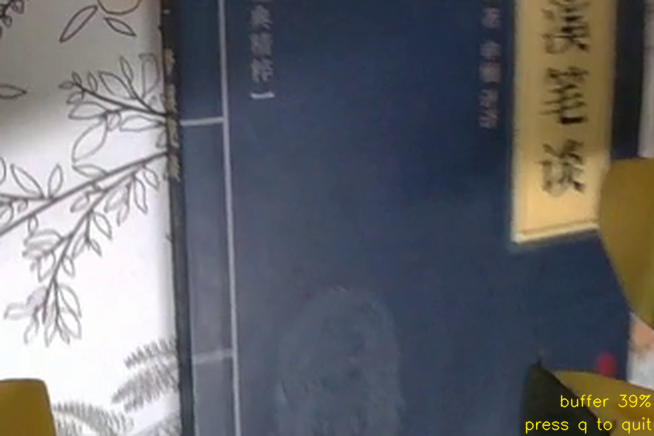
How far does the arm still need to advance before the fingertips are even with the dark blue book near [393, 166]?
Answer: Roughly 0.084 m
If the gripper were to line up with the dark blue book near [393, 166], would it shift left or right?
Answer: Right
